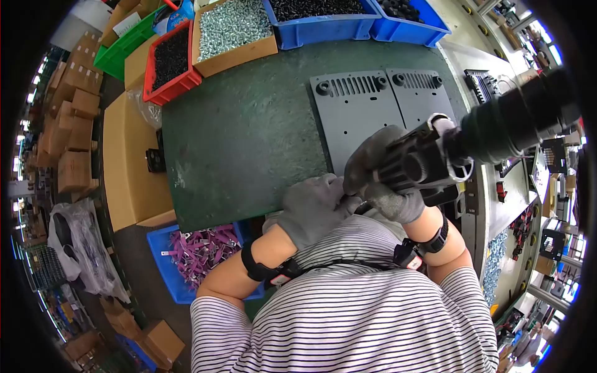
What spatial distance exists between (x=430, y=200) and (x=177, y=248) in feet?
2.67

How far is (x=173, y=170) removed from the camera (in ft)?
1.05

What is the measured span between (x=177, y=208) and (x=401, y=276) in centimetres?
41.2

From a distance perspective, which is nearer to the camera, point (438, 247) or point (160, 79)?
point (438, 247)

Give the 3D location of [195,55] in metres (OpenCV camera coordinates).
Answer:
(-0.204, -0.267, 0.259)

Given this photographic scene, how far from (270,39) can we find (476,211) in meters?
0.64

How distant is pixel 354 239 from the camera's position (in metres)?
0.34

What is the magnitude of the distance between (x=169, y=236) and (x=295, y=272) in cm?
64.9

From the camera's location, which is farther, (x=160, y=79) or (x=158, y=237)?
(x=158, y=237)

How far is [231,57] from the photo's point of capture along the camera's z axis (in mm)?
278

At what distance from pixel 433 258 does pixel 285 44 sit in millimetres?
468

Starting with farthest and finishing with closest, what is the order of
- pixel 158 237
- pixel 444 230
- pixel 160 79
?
pixel 158 237 > pixel 160 79 > pixel 444 230

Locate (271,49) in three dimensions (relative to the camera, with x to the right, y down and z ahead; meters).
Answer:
(-0.055, -0.274, 0.290)

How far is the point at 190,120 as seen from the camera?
319mm

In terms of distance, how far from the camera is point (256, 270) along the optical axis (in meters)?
0.28

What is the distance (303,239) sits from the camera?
25.9 cm

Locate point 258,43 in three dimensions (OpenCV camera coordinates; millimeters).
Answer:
(-75, -268, 260)

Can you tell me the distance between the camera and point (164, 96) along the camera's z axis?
29.0 cm

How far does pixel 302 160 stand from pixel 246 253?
17.5 centimetres

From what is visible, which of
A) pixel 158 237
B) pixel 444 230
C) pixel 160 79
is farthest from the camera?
pixel 158 237

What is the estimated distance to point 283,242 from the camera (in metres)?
0.27

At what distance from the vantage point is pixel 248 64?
0.31 metres
